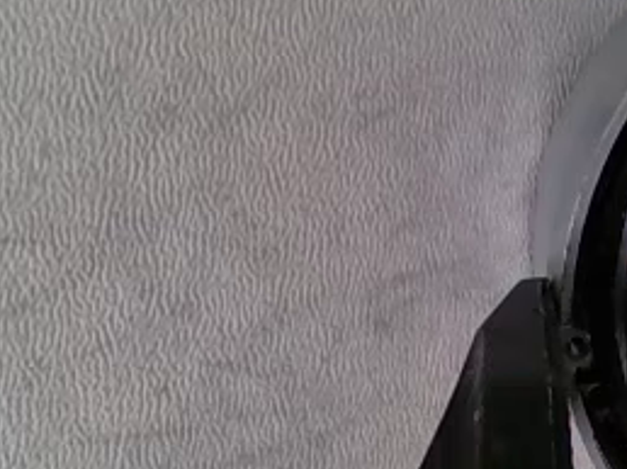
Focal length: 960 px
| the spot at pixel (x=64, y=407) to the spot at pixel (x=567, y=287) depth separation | 3.0 cm |
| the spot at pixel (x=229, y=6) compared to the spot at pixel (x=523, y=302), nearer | the spot at pixel (x=523, y=302) |
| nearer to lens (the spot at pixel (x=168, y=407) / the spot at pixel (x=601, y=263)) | the spot at pixel (x=601, y=263) |
